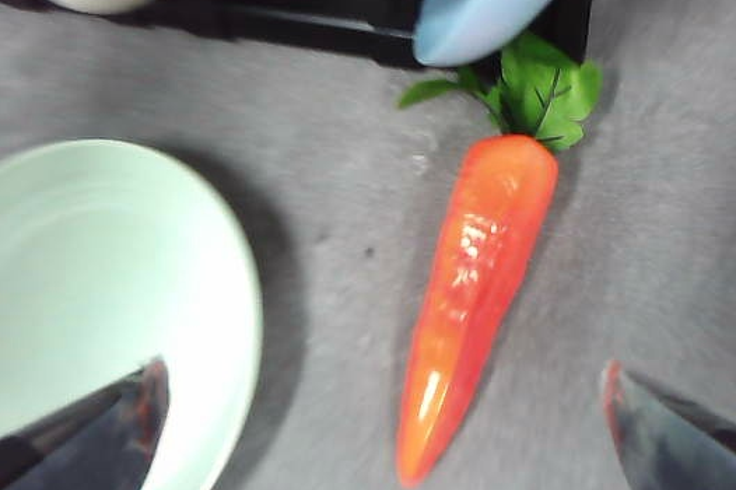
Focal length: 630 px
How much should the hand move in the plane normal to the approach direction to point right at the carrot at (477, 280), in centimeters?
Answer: Right: 3.4 cm; down: 2.3 cm.
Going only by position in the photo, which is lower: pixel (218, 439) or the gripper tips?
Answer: Pixel (218, 439).
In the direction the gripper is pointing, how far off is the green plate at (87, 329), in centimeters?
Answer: 15.2 cm.
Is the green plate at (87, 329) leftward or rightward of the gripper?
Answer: Left.
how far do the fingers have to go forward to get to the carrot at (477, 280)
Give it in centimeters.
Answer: 10.5 cm.
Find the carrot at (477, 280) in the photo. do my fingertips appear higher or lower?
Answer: Lower.
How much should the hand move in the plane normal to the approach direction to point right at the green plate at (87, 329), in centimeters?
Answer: Left: 14.3 cm; down: 6.8 cm.
